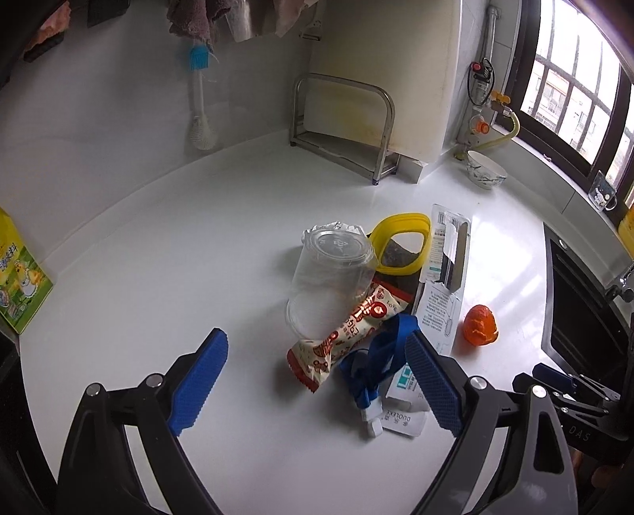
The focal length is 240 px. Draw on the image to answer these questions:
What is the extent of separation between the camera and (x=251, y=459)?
5.60 inches

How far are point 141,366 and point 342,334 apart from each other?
0.194 m

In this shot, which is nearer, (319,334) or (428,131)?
(319,334)

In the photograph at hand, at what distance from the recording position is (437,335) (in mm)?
187

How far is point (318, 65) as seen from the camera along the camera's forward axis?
336mm

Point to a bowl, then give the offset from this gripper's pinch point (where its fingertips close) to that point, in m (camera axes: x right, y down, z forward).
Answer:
[486, 170], offset (0.380, -0.247, 0.287)

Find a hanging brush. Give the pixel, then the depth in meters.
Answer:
(200, 107), 0.289 meters

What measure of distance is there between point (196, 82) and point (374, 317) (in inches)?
15.67

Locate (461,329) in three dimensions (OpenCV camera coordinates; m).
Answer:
(0.164, 0.072, 0.233)

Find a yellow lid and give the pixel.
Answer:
(402, 248)

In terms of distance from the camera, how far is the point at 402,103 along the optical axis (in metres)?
0.285

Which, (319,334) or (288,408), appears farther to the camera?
(319,334)

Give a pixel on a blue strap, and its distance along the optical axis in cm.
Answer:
[380, 357], 16.0 cm

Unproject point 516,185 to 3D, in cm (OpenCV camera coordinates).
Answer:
(56.6, -22.8, 48.7)

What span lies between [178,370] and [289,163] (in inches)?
16.36

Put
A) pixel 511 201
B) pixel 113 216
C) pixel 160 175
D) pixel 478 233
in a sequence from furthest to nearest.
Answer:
1. pixel 511 201
2. pixel 478 233
3. pixel 160 175
4. pixel 113 216

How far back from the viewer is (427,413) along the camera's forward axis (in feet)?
0.566

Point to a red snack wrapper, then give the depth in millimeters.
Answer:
(349, 329), 180 millimeters

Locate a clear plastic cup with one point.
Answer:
(331, 277)

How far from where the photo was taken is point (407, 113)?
11.40 inches

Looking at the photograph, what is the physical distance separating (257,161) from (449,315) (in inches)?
16.03

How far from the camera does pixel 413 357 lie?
0.098 meters

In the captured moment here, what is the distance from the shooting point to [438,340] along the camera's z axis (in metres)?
0.186
